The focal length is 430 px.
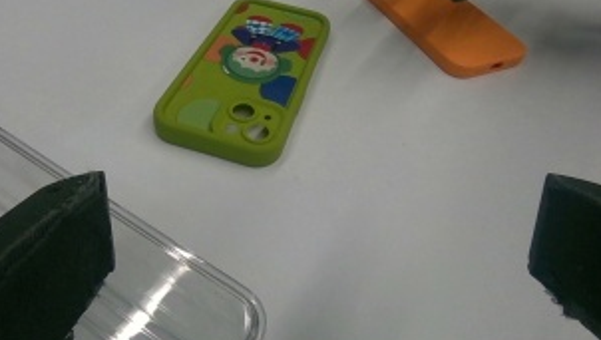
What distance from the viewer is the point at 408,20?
0.338 metres

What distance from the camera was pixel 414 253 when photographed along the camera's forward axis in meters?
0.216

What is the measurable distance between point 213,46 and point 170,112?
0.068m

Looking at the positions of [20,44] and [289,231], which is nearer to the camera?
[289,231]

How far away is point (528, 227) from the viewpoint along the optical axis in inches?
9.33

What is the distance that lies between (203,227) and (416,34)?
0.742ft

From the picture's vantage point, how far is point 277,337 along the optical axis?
0.181 metres

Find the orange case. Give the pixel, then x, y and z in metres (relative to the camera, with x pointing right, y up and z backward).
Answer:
(442, 16), at (0.114, 0.124, -0.349)

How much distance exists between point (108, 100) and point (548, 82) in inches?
12.22

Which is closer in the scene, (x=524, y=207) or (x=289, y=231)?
(x=289, y=231)

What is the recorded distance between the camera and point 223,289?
0.191m

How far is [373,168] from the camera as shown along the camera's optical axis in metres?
0.248

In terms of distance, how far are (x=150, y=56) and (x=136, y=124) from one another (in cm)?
6.5

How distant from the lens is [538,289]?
0.214 m

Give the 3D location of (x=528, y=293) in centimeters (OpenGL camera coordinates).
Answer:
(10.9, -5.9, -21.1)

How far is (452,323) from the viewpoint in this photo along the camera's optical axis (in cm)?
19.7

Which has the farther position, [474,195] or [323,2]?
[323,2]

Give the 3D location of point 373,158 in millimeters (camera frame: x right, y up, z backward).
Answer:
(42, 7, -253)
